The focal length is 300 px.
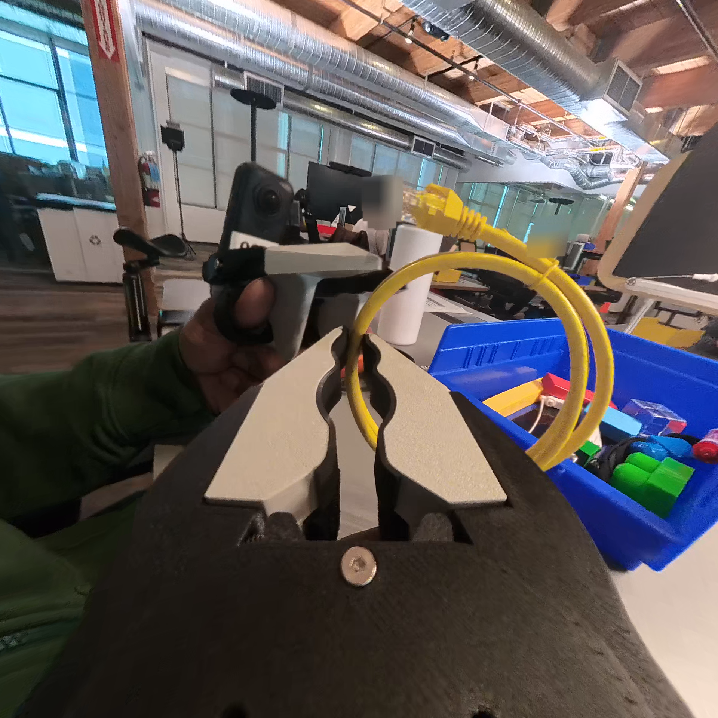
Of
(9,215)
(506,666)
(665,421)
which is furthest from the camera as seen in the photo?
(9,215)

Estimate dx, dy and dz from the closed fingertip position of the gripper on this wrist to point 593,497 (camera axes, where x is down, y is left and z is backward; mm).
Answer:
(105, -155, -45)

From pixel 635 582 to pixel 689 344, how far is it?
7.016 ft

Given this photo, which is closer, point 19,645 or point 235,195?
point 19,645

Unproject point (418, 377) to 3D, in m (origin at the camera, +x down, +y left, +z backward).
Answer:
(0.006, -0.020, -0.101)

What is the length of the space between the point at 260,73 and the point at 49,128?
2.70 metres

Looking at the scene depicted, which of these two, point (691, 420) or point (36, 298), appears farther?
point (36, 298)

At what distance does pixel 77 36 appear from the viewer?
3.27 meters

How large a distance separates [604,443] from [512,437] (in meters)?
0.18

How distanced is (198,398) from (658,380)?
513 millimetres

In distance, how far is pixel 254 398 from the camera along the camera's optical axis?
91 mm

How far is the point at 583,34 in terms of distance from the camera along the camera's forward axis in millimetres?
3475

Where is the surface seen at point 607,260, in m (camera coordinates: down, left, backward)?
(-0.182, -0.459, -0.557)

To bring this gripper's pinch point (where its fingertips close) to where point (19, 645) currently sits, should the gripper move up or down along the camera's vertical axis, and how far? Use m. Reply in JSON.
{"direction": "down", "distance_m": 0.129}

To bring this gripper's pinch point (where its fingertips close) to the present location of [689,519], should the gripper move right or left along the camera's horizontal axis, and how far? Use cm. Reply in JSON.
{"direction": "right", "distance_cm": 19.7}

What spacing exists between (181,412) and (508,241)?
9.64 inches

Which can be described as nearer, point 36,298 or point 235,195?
point 235,195

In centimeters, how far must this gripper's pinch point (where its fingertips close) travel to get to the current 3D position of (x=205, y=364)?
12.3

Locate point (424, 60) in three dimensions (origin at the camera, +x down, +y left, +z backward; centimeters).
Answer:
(-426.4, -93.6, -429.6)

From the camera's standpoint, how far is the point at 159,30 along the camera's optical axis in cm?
353.7

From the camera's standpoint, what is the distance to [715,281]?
0.44 m

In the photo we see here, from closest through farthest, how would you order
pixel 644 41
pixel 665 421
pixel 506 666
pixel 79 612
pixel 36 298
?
pixel 506 666 → pixel 79 612 → pixel 665 421 → pixel 36 298 → pixel 644 41

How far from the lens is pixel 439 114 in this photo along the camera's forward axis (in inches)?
194.35

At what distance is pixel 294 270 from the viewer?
147 millimetres

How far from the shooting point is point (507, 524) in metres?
0.06

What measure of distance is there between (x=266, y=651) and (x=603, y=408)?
14.8cm

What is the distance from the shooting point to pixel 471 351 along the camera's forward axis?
333 millimetres
